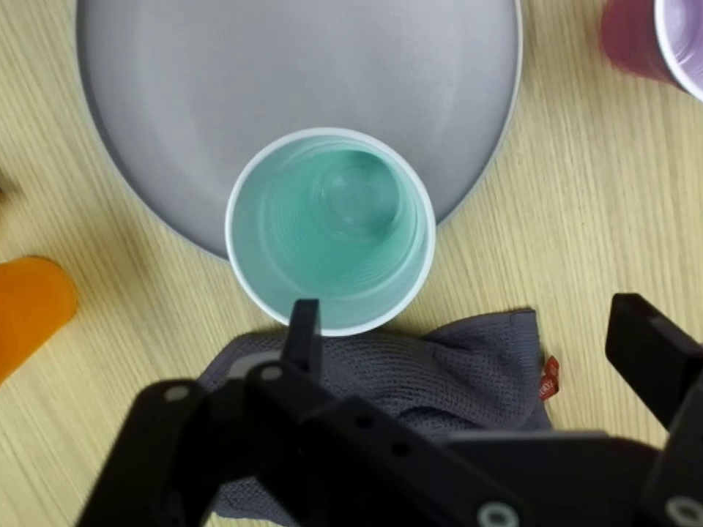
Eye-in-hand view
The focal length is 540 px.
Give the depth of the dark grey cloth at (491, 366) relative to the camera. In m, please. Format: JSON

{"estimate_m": 0.355}

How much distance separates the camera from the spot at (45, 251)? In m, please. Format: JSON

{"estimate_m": 0.388}

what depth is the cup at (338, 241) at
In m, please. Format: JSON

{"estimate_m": 0.326}

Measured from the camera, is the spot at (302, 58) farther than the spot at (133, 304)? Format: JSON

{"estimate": false}

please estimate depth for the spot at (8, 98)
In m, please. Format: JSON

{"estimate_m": 0.357}

